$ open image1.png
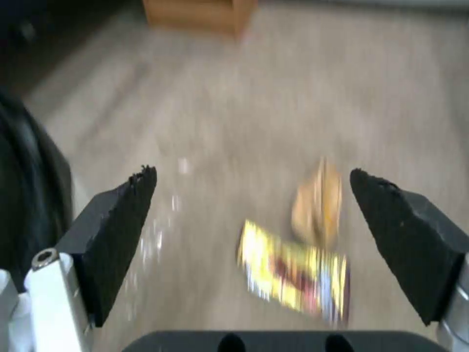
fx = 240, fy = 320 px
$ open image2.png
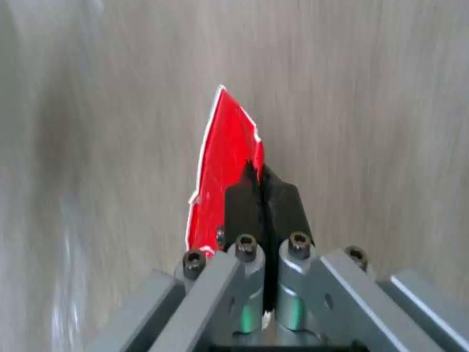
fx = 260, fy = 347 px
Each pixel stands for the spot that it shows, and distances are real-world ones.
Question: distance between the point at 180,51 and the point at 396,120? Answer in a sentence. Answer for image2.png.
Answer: The distance separating the point at 180,51 and the point at 396,120 is roughly 22.4 cm.

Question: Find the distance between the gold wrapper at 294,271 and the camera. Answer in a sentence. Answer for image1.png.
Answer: The z-distance from the camera to the gold wrapper at 294,271 is 44.6 cm.

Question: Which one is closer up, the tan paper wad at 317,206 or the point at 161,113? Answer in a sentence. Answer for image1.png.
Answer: Between the tan paper wad at 317,206 and the point at 161,113, the one more in the foreground is the tan paper wad at 317,206.

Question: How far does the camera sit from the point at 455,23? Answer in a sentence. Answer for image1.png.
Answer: The distance from the camera to the point at 455,23 comes out to 91.2 cm.

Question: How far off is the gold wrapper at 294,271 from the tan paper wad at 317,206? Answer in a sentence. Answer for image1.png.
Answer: Measured in 3D, the distance from the tan paper wad at 317,206 to the gold wrapper at 294,271 is 10.9 cm.

